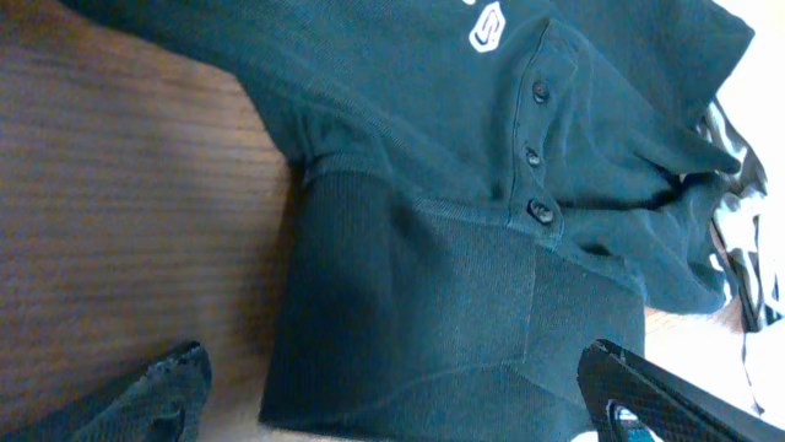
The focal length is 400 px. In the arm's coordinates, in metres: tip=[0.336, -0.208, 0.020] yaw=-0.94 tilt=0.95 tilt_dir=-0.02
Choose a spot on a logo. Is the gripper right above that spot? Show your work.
Logo: at (483, 47)
Going straight down, the gripper lands at: (350, 357)
Error right in the image ≈ 0.071 m
Error up in the image ≈ 0.135 m
Image right, in the arm's axes = (cos(yaw), sin(yaw)) = (cos(-0.94), sin(-0.94)) = (0.590, -0.808)
Image up, in the arm's axes = (-sin(yaw), cos(yaw)) = (0.808, 0.590)
Move = error right · image right + error up · image up = 0.071 · (0.590, -0.808) + 0.135 · (0.808, 0.590) = (0.151, 0.022) m
Goal = tip + move = (0.336, -0.208) + (0.151, 0.022) = (0.487, -0.186) m
Distance to move = √(0.151² + 0.022²) = 0.153 m
Lined up (within 0.02 m)? 0.153 ≥ 0.02, so no
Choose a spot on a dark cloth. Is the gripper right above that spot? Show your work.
Dark cloth: at (505, 219)
Going straight down, the gripper lands at: (350, 357)
Error right in the image ≈ 0.068 m
Error up in the image ≈ 0.049 m
Image right, in the arm's axes = (cos(yaw), sin(yaw)) = (cos(-0.94), sin(-0.94)) = (0.590, -0.808)
Image up, in the arm's axes = (-sin(yaw), cos(yaw)) = (0.808, 0.590)
Move = error right · image right + error up · image up = 0.068 · (0.590, -0.808) + 0.049 · (0.808, 0.590) = (0.080, -0.026) m
Goal = tip + move = (0.336, -0.208) + (0.080, -0.026) = (0.416, -0.234) m
Distance to move = √(0.080² + (-0.026)²) = 0.084 m
Lined up (within 0.02 m)? 0.084 ≥ 0.02, so no
